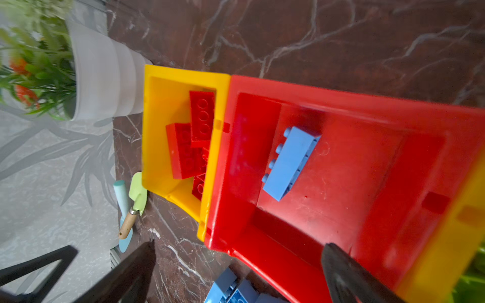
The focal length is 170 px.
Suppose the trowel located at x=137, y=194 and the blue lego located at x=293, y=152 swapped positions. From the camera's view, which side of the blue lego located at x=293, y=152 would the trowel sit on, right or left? right
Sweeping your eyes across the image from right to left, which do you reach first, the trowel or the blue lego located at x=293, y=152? the blue lego
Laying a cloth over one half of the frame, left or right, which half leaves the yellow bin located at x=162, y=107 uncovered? right
